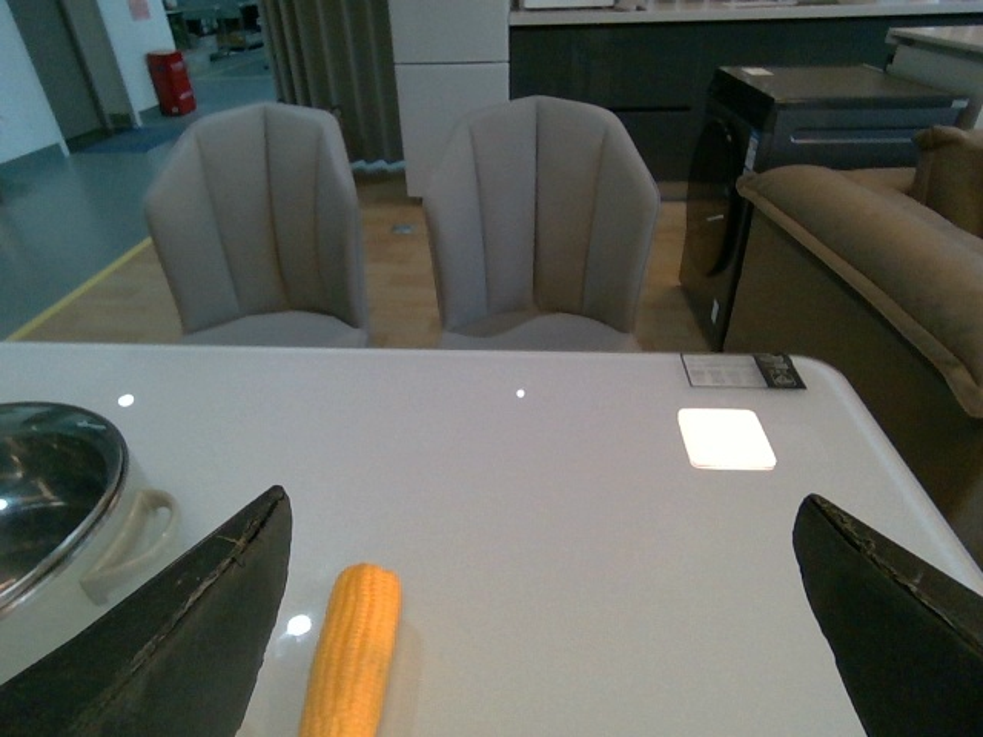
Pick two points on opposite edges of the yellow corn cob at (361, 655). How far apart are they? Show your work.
Actual span: about 4.8 cm
Edge pixels: (318, 646), (391, 662)
Apparent span = sqrt((391 - 318)^2 + (662 - 646)^2) = 75 px
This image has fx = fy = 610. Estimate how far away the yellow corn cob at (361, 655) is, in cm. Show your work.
Distance from the camera = focal length * actual span / apparent span = 610 * 4.8 / 75 = 39.0 cm
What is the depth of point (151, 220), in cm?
121.1
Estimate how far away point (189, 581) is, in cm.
7.5
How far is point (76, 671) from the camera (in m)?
0.062
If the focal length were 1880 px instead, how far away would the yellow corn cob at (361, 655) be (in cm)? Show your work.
Distance from the camera = focal length * actual span / apparent span = 1880 * 4.8 / 75 = 120.3 cm
